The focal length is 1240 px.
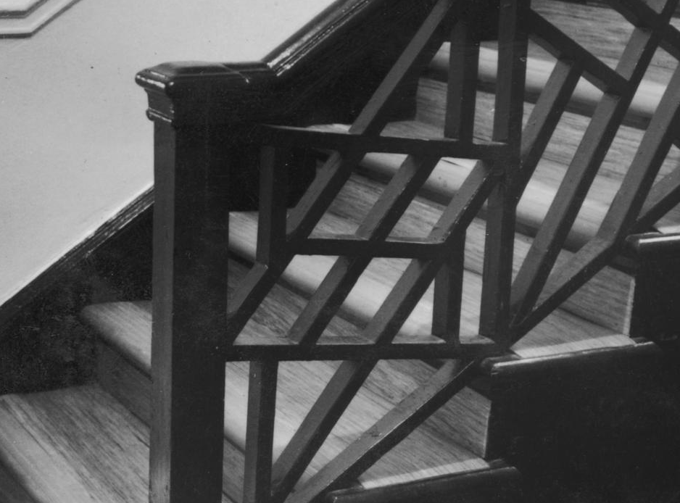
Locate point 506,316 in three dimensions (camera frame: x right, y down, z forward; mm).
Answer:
(287, 113, 2167)

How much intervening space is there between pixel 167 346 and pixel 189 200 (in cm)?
23

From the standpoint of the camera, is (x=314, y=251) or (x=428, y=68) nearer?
(x=314, y=251)

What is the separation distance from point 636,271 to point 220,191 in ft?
2.73

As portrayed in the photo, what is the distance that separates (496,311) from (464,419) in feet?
0.85

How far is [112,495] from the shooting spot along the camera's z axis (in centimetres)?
244

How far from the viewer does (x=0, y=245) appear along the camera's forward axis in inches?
111

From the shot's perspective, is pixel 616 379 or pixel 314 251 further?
pixel 616 379

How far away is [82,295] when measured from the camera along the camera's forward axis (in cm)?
297

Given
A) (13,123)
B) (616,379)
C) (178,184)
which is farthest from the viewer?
(13,123)

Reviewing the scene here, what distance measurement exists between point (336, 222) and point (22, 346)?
81 centimetres

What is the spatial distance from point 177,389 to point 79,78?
1.18 metres

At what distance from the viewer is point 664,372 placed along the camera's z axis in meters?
2.37

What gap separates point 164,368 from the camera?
1.93 m

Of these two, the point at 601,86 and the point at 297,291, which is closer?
the point at 601,86

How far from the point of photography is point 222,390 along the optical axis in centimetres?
195

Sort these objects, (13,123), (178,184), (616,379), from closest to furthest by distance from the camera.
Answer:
(178,184)
(616,379)
(13,123)

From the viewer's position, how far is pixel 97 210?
2939 millimetres

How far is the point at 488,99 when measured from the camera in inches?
119

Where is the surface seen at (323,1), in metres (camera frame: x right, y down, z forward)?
(-0.04, -0.63, 3.15)

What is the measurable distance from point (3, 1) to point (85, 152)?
40 centimetres

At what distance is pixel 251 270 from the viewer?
1.96 meters

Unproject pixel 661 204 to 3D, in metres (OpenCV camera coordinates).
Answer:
(0.58, -0.09, 2.28)
